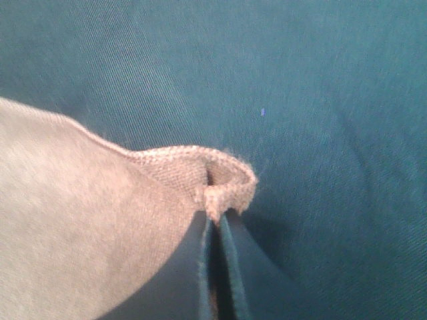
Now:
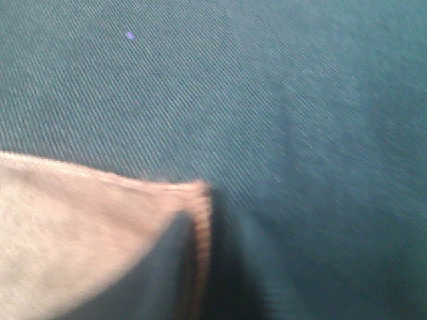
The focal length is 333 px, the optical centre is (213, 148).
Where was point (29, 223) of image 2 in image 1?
hidden
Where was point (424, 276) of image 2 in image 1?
out of view
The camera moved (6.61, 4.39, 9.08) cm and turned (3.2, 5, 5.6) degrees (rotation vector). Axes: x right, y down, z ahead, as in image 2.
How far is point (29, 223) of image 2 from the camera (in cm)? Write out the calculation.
In image 1: hidden, so can't triangulate
Depth by eye ≈ 14.3 cm
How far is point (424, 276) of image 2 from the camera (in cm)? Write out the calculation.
In image 1: out of view, so can't triangulate
Depth by eye ≈ 12.9 cm
